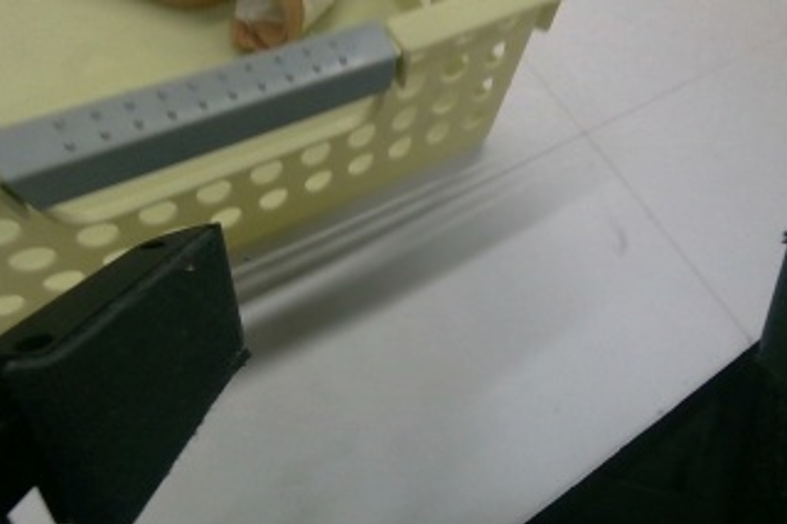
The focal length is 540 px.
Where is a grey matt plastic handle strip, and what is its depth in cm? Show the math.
Position in the image: (190, 111)
Edge pixels: (183, 77), (205, 152)
Span in pixels = √((205 - 183)² + (152 - 77)²) = 78 px
Real span ≈ 1.4 cm
Depth = focal length · real span / span in pixels = 540 · 1.4 / 78 = 9.7 cm
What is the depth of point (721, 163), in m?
0.23
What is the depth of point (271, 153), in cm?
14.1
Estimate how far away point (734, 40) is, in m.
0.26
